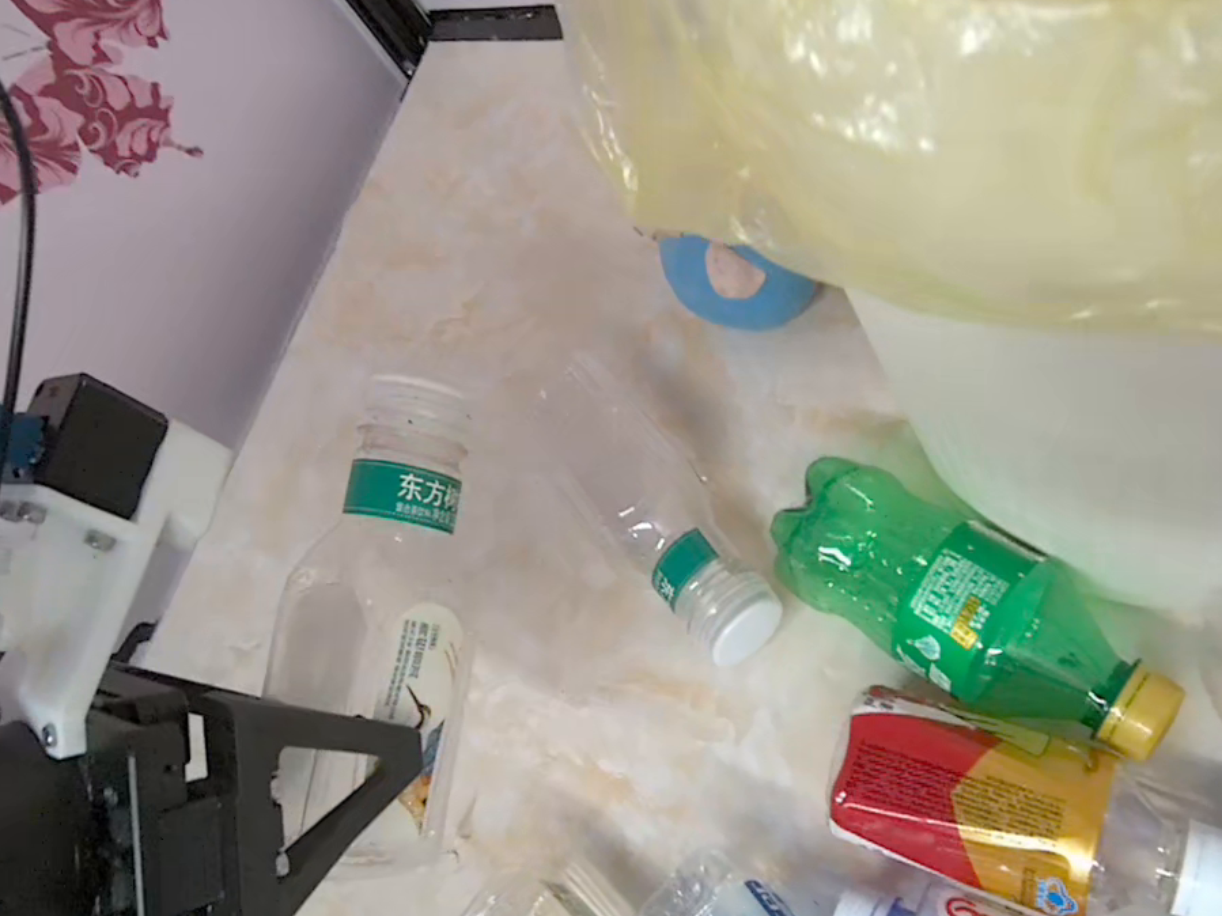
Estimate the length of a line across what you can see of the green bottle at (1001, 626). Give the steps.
Physical span ≈ 16.0 cm
Edge pixels: (781, 511), (1173, 717)
Span in the image = √((1173 − 781)² + (717 − 511)²) = 443 px
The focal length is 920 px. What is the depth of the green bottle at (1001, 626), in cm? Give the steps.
Depth = focal length × physical span ÷ span in the image = 920 × 16.0 ÷ 443 = 33.2 cm
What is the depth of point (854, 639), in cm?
41.4
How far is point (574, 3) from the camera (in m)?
0.22
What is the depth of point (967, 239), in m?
0.15
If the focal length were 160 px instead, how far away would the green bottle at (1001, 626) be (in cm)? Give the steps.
Depth = focal length × physical span ÷ span in the image = 160 × 16.0 ÷ 443 = 5.8 cm
